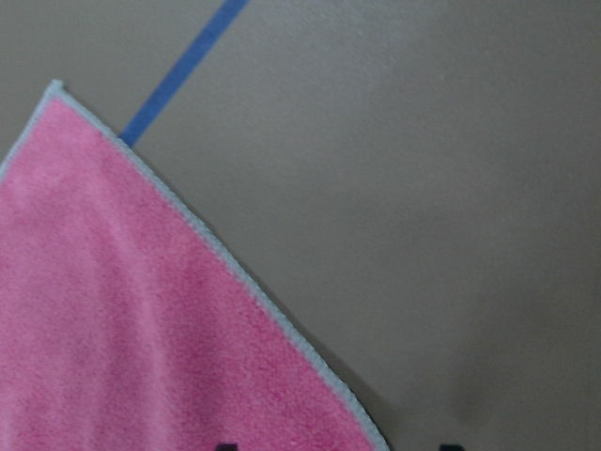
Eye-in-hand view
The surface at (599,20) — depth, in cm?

15.2 cm

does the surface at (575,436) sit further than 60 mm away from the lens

Yes

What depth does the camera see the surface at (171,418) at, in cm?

19.2 cm

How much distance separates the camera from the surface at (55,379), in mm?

215 mm

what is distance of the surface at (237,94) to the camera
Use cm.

19.5 cm

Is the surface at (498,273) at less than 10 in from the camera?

Yes

